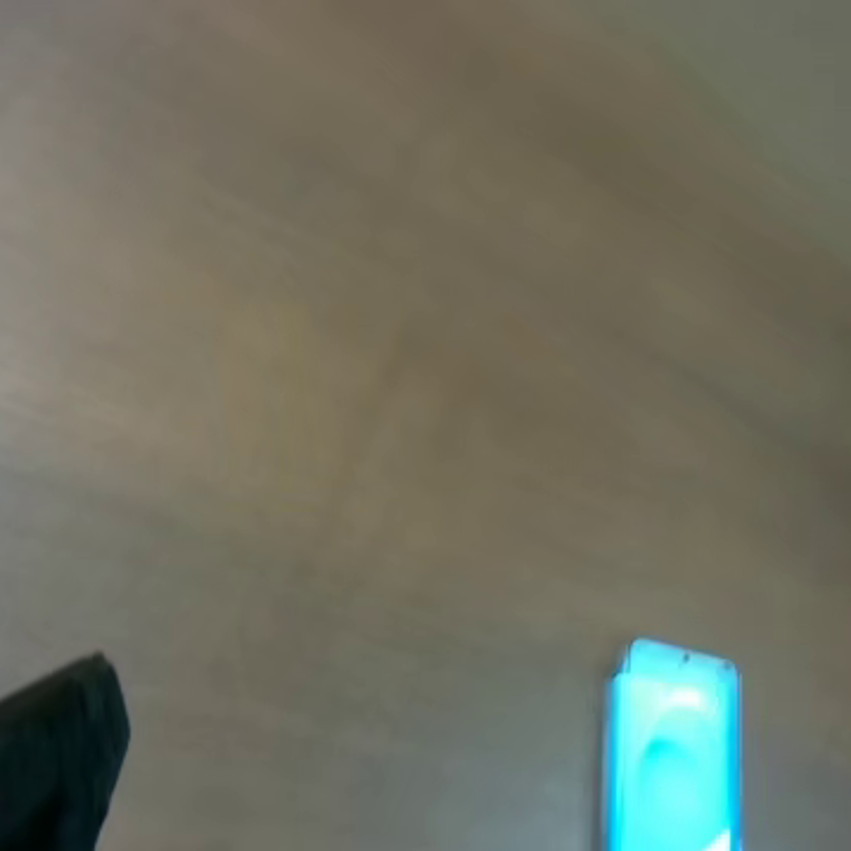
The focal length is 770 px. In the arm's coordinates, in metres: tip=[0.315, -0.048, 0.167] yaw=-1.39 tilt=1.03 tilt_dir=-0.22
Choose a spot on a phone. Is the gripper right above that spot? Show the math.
Phone: pixel (674, 792)
Going straight down, the gripper lands at: (172, 756)
Offset right in the picture ≈ 0.201 m
Offset up in the picture ≈ -0.007 m
Picture right, in the arm's axes = (cos(yaw), sin(yaw)) = (cos(-1.39), sin(-1.39)) = (0.180, -0.984)
Picture up, in the arm's axes = (-sin(yaw), cos(yaw)) = (0.984, 0.180)
Move = offset right × picture right + offset up × picture up = 0.201 × (0.180, -0.984) + (-0.007) × (0.984, 0.180) = (0.029, -0.199) m
New position = tip + move = (0.315, -0.048) + (0.029, -0.199) = (0.344, -0.247) m
Distance to move = √(0.029² + (-0.199)²) = 0.201 m
Lined up (within 0.02 m)? 0.201 ≥ 0.02, so no
